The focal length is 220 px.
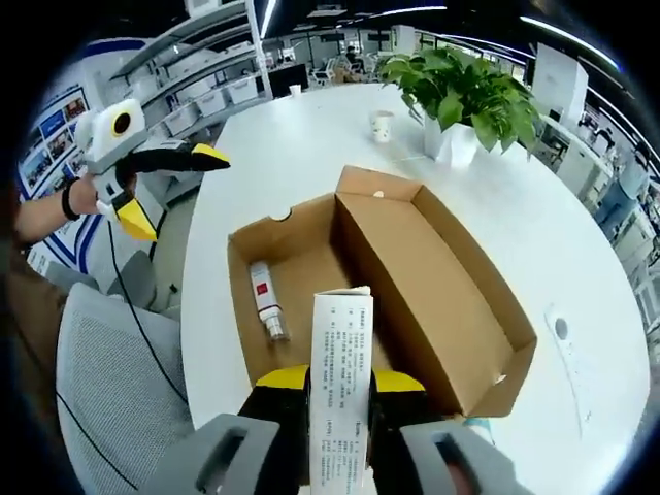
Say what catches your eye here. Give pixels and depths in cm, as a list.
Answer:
- open shoe box (433, 278): 22.4 cm
- tube (267, 300): 26.4 cm
- white printed carton (341, 384): 8.6 cm

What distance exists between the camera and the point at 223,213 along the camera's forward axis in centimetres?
41.6

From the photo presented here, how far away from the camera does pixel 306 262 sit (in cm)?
32.1

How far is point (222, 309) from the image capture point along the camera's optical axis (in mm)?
293

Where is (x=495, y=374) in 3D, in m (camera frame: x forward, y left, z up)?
(0.163, -0.162, -0.113)

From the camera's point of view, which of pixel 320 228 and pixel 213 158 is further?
pixel 320 228

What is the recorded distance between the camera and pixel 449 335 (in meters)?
0.176

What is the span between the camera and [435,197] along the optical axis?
30.5cm

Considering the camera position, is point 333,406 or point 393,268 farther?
point 393,268

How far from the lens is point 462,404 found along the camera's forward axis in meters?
0.130

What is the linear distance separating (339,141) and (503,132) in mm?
431

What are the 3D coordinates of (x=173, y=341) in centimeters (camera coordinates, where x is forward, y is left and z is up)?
(25.9, 26.7, -12.1)

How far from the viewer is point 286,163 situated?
1.633 feet

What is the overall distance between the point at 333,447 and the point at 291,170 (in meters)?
0.520

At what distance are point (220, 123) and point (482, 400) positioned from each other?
2.877 m

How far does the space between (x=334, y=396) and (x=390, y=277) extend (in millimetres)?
136

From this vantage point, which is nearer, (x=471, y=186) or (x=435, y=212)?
(x=435, y=212)

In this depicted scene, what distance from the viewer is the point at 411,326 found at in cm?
18.7
